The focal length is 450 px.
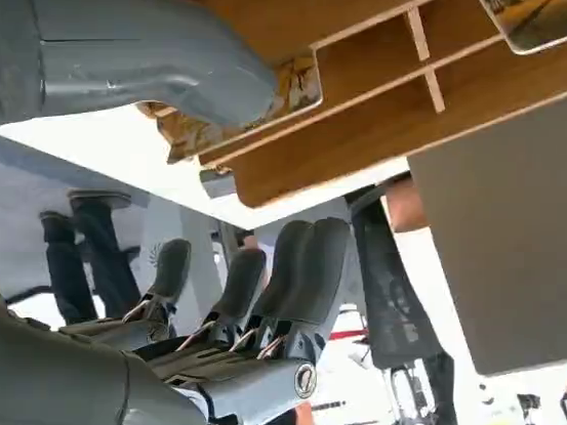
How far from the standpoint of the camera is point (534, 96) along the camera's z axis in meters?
0.172

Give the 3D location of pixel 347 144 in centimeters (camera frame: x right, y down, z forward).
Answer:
(2.9, -3.1, 20.4)

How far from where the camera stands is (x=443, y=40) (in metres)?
0.174

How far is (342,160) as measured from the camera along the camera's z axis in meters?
0.202

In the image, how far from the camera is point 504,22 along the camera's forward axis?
0.130 metres

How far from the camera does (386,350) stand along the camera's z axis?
0.880 m

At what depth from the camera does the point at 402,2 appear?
149 mm

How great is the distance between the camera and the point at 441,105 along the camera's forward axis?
18.6 cm

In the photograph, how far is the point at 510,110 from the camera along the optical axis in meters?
0.175
